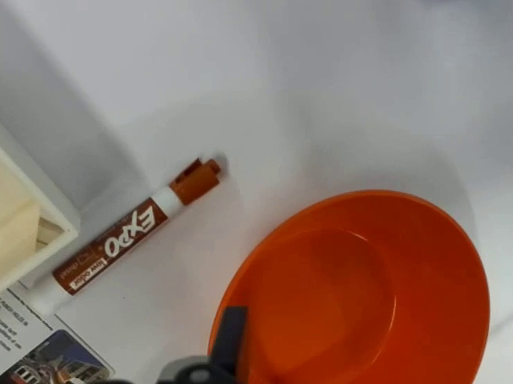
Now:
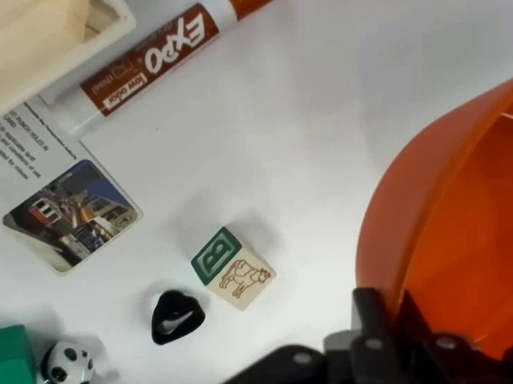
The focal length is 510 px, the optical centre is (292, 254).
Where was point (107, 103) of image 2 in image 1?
[73, 285]
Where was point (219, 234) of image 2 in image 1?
out of view
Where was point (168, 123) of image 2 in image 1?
[132, 292]
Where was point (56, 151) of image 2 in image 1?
[34, 325]
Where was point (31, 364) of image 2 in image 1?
out of view
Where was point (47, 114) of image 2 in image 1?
[26, 296]
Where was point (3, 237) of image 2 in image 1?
out of view
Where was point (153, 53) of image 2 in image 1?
[111, 241]
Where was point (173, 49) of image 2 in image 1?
[128, 236]
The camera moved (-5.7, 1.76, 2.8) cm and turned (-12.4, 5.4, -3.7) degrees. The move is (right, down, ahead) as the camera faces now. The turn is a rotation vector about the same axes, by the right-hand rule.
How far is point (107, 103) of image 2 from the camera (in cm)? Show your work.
In image 1: (73, 285)
Lens distortion: small
Without the rotation = (73, 285) rotated by (12.4, -5.4, 3.7) degrees = (12, 156)
Disparity in x = 12 - 107 = -95 px
Pixels from centre = 12 - 292 = -280 px
Depth = (focal length * move right - pixels from centre * move ahead) / disparity = (510 * (-5.7) - (-280) * 2.8) / (-95) = (-2907 - (-784)) / (-95) = -2123 / (-95) = 22.3 cm
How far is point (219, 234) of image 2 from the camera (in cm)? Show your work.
In image 1: out of view, so can't triangulate
Depth by eye ~ 29.0 cm
